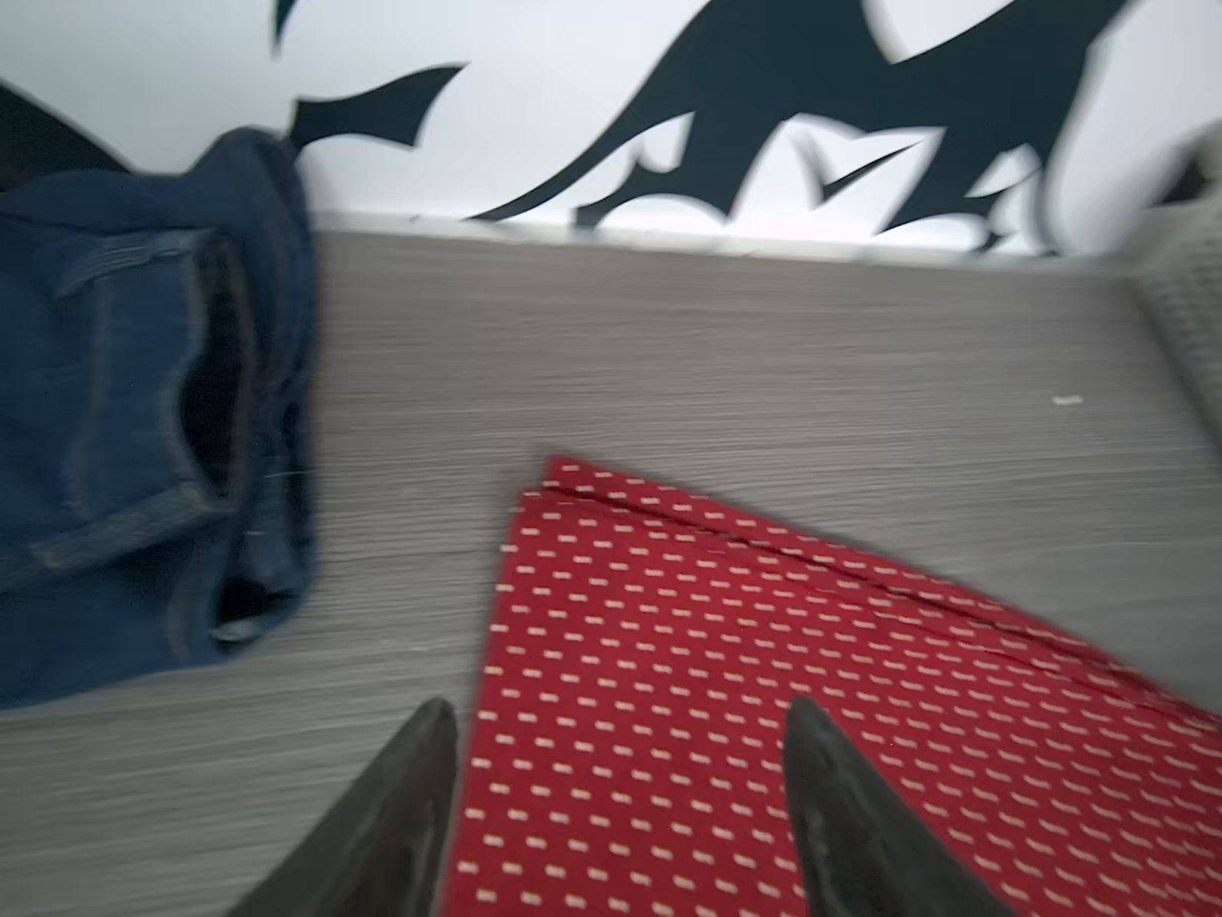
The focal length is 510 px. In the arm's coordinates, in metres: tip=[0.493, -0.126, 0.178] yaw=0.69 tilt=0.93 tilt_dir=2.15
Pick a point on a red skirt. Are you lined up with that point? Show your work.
Red skirt: pixel (673, 613)
Spot straight below the gripper: (552, 720)
Error right in the picture ~ 0.059 m
Error up in the picture ~ 0.045 m
Picture right, in the arm's axes = (cos(yaw), sin(yaw)) = (cos(0.69), sin(0.69)) = (0.771, 0.637)
Picture up, in the arm's axes = (-sin(yaw), cos(yaw)) = (-0.637, 0.771)
Move = error right * picture right + error up * picture up = 0.059 * (0.771, 0.637) + 0.045 * (-0.637, 0.771) = (0.017, 0.072) m
Target = tip + move = (0.493, -0.126) + (0.017, 0.072) = (0.510, -0.054) m
Length of the move = sqrt(0.017**2 + 0.072**2) = 0.074 m
Lined up (within 0.02 m)? 0.074 >= 0.02, so no
